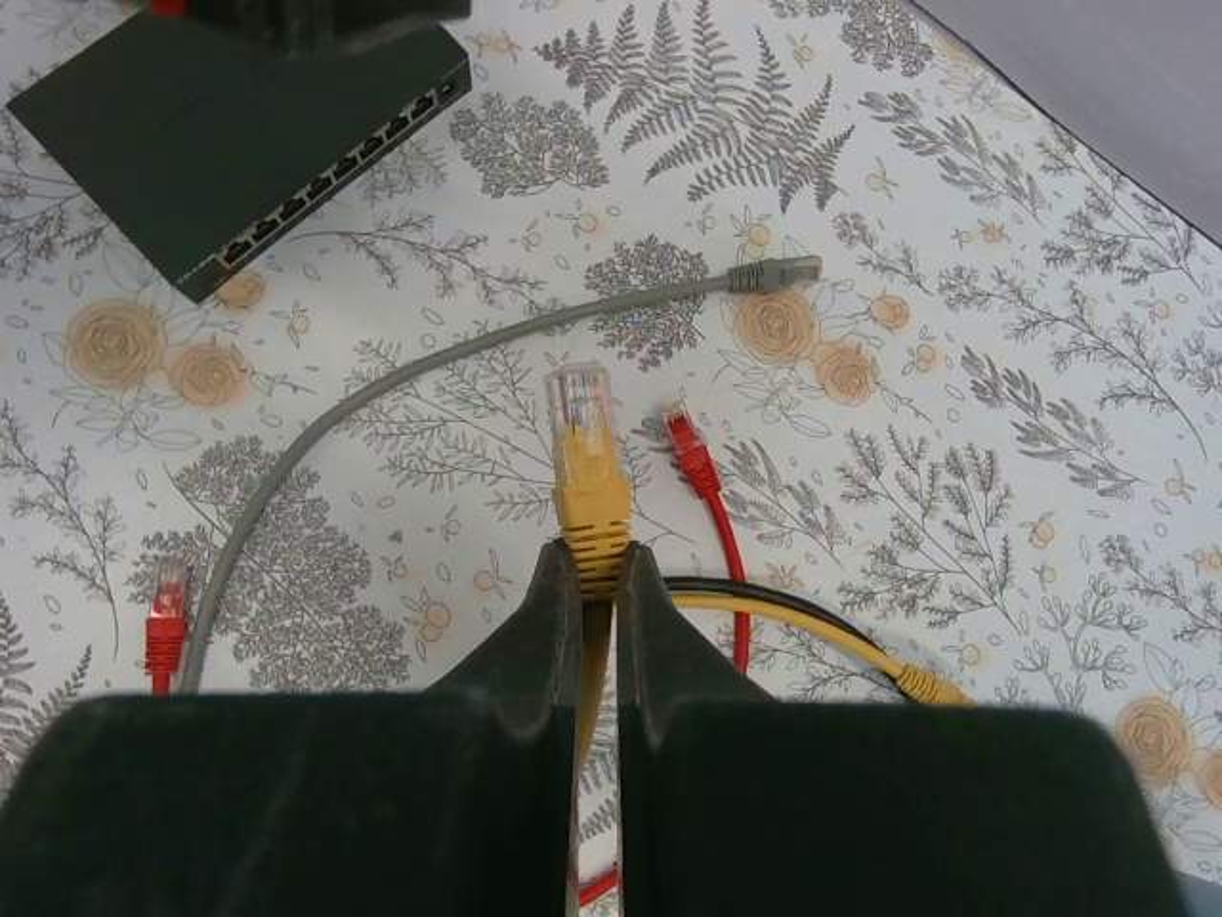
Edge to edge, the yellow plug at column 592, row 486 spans 0.013 m.
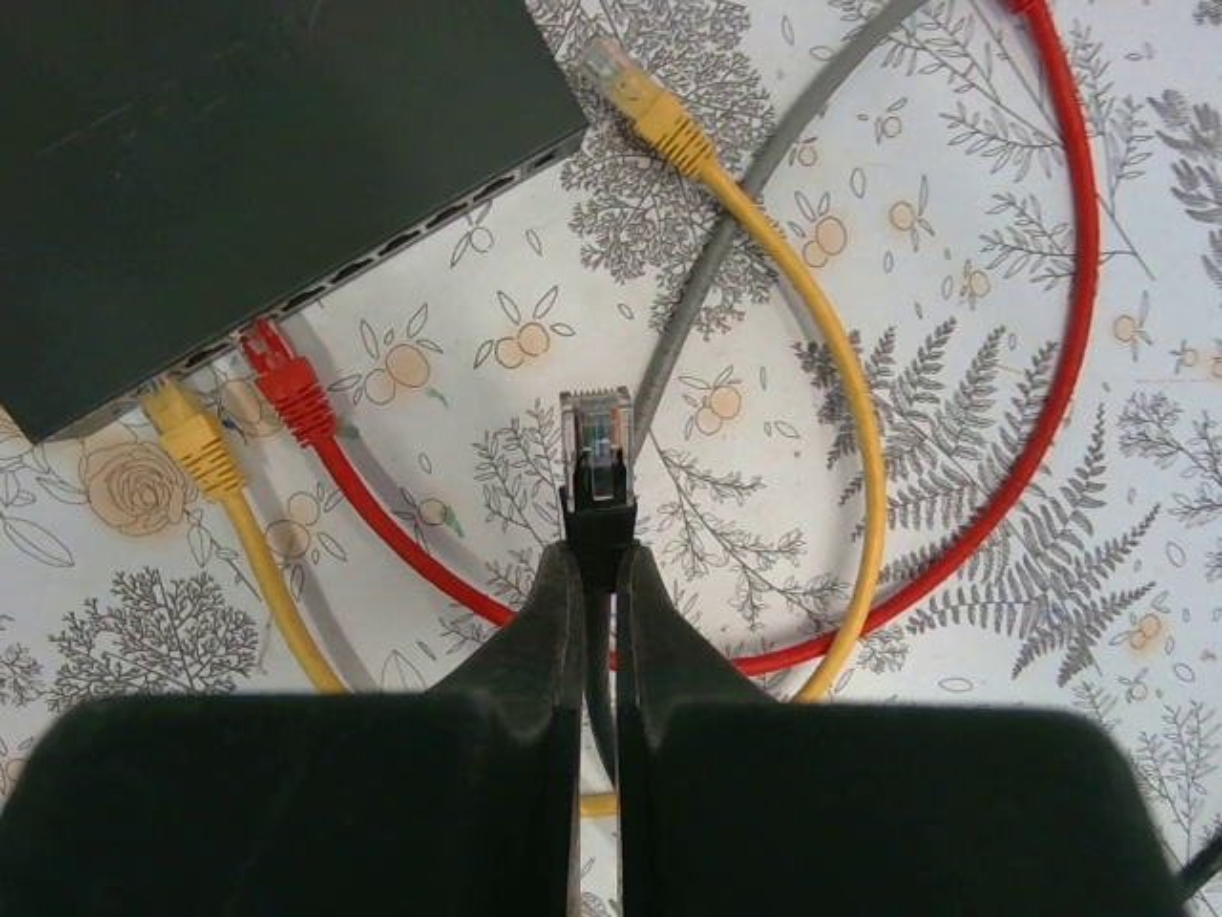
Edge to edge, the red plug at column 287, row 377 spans 0.014 m.
